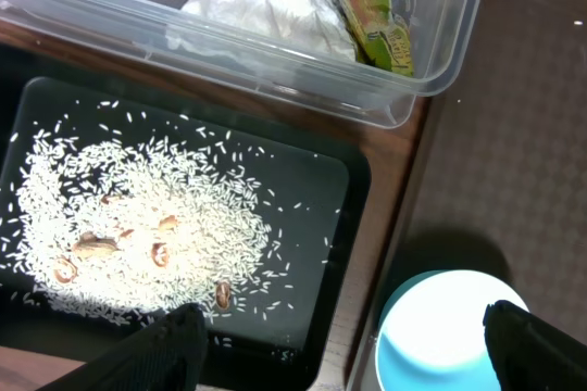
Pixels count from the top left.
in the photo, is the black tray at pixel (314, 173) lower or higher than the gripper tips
In the photo, the black tray at pixel (314, 173) appears higher than the gripper tips.

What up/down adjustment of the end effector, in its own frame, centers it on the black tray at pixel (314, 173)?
Move the gripper 0.035 m down.

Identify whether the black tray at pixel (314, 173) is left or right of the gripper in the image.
Left for the black tray at pixel (314, 173).

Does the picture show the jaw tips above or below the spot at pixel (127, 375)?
The jaw tips appear above the spot at pixel (127, 375) in the picture.

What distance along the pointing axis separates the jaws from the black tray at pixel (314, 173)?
Something like 0.190 m.

